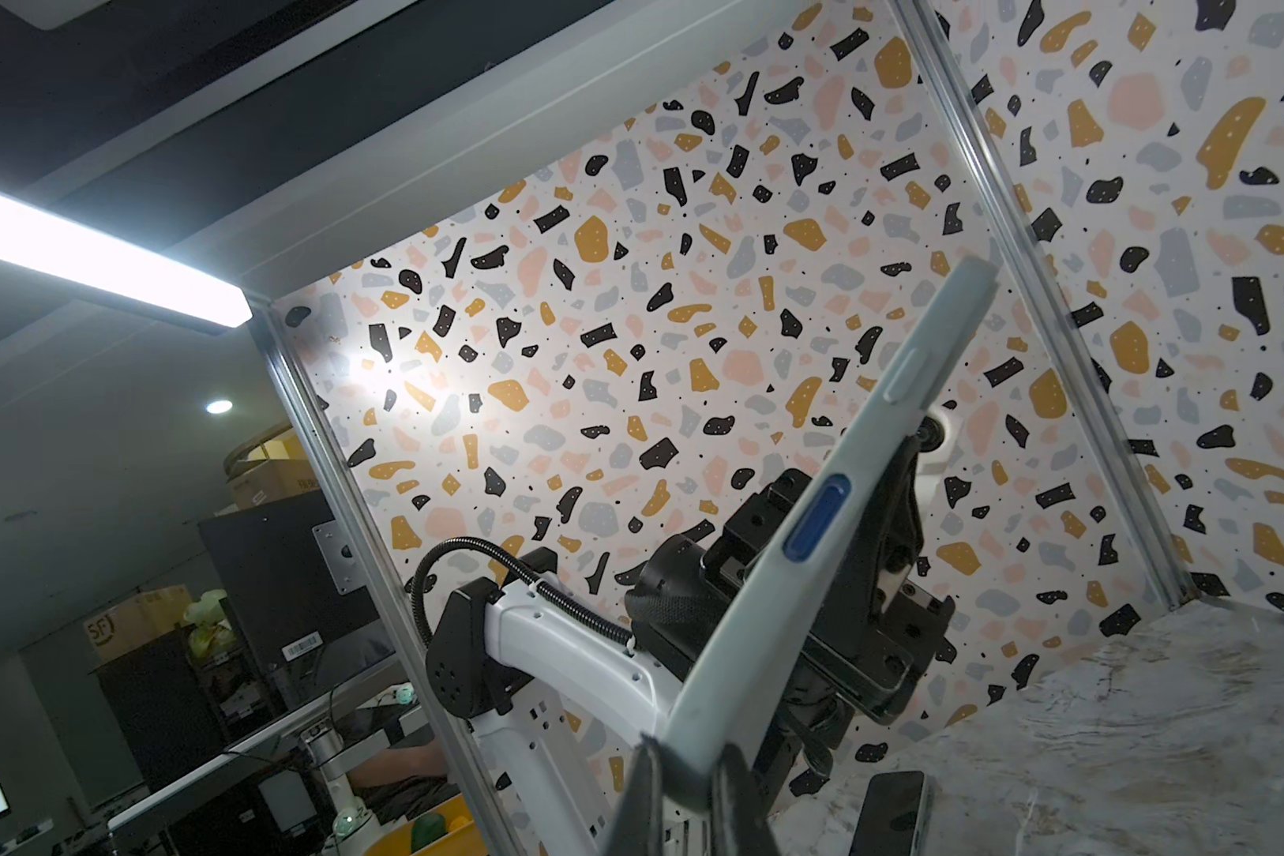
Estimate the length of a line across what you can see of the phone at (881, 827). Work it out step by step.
Actual span ≈ 7.0 cm
Endpoints: (857, 823), (922, 835)
Span in the image = √((922 − 857)² + (835 − 823)²) = 66 px
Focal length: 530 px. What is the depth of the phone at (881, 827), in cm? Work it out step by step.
Distance from the camera = focal length × actual span / span in the image = 530 × 7.0 / 66 = 56.2 cm
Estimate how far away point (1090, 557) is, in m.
0.773
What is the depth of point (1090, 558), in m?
0.773
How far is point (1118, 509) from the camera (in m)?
0.770
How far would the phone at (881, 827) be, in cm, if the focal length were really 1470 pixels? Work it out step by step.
Distance from the camera = focal length × actual span / span in the image = 1470 × 7.0 / 66 = 155.9 cm
